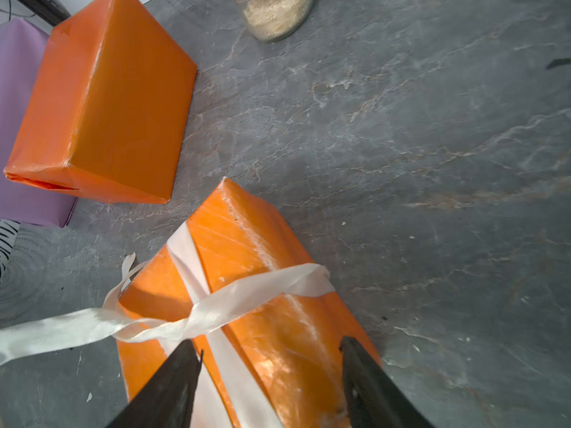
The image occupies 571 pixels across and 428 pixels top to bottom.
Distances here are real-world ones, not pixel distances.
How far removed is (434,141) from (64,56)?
356 mm

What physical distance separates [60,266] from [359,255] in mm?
441

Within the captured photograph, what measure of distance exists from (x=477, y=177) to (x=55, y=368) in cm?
50.3

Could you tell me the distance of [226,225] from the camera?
0.137m

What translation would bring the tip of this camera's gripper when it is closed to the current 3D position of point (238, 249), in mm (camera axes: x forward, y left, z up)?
(36, 20, 32)

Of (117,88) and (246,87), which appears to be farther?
(246,87)

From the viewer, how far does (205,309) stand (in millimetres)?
118

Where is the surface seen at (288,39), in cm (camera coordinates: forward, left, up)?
(25.8, -0.3, 17.5)

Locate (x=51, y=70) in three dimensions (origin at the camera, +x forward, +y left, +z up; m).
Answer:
(0.239, 0.253, 0.145)

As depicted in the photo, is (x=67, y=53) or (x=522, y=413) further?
(x=67, y=53)

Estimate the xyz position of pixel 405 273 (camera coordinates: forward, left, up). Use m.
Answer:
(0.170, -0.081, -0.038)

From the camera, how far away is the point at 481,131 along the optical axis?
0.171 m

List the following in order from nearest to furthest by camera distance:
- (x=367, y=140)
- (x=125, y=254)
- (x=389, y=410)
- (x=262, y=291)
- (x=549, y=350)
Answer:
(x=389, y=410) → (x=262, y=291) → (x=549, y=350) → (x=367, y=140) → (x=125, y=254)

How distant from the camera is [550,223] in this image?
0.486ft

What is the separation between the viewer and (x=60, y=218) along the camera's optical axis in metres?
0.352

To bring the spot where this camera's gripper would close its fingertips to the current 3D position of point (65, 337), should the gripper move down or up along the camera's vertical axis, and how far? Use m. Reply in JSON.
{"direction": "down", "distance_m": 0.018}

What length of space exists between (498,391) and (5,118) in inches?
20.91

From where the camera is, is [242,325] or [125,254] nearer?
[242,325]

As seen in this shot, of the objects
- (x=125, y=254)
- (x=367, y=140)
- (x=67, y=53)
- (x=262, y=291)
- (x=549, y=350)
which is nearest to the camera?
(x=262, y=291)

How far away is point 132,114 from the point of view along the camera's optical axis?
0.229 m

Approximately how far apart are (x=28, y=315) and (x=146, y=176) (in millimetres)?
341

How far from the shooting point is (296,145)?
8.90 inches

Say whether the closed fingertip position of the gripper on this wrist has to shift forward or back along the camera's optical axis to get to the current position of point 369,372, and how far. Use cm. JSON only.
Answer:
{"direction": "back", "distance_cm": 2.0}

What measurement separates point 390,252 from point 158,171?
24.4 cm

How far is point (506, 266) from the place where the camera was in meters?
0.151

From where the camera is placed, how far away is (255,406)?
10.7 centimetres

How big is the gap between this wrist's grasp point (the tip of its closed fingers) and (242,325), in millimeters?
29
